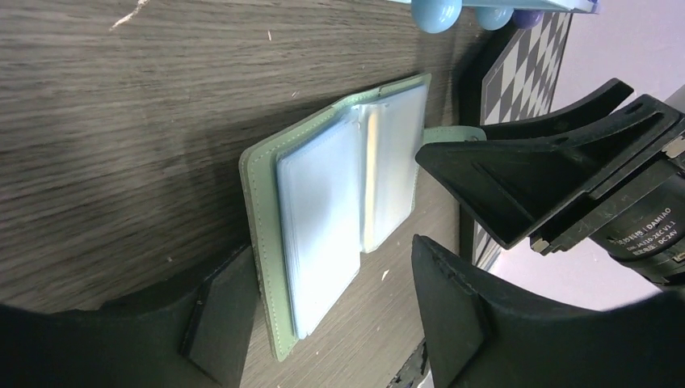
From the camera, how far is the spot at [476, 78]?
Options: 29 inches | 21 inches | 10 inches | 15 inches
10 inches
camera to the spot at [162, 73] distance pls
Options: 4 inches | 2 inches
4 inches
Estimate how far the spot at [406, 175] lies from the spot at [14, 170] in the physical scene.
Options: 8 inches | 11 inches
8 inches
What's the depth of the spot at [502, 17] in this frame?
Options: 2 inches | 7 inches | 4 inches
7 inches
